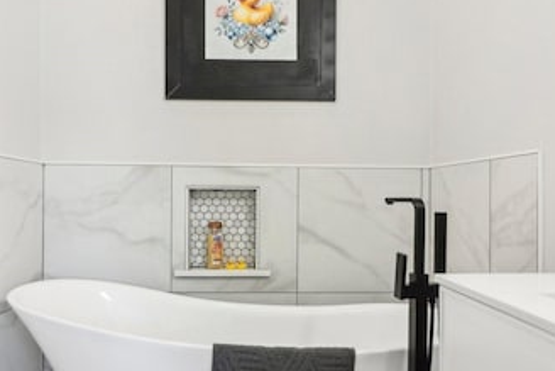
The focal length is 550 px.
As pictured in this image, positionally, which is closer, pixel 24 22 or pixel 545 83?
pixel 545 83

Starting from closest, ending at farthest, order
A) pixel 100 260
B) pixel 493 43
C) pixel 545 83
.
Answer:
1. pixel 545 83
2. pixel 493 43
3. pixel 100 260

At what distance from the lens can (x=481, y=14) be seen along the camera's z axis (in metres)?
2.09

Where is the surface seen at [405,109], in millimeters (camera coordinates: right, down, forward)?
(582, -342, 2531)

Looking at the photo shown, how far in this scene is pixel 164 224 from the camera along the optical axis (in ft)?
8.00

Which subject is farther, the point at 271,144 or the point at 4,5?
the point at 271,144

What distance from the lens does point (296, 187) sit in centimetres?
246

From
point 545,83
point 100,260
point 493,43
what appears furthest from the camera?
point 100,260

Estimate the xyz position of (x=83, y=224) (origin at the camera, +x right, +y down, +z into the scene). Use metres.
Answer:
(-0.87, 0.18, 2.42)

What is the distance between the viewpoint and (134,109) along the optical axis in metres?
2.47

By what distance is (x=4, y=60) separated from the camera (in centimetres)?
208

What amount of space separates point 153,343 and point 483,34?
1.60 meters

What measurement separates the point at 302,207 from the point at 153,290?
75cm

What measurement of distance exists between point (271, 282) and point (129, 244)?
2.17 ft

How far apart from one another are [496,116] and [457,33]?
0.50m

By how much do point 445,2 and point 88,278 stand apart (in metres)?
1.98

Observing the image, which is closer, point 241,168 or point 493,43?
point 493,43

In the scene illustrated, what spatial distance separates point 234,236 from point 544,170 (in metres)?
1.34

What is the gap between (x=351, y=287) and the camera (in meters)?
2.46

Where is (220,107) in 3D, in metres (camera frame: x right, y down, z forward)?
(-0.26, -0.35, 2.48)

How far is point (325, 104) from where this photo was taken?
98.6 inches

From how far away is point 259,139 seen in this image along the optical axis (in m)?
2.48

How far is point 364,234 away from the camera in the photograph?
2.48 metres
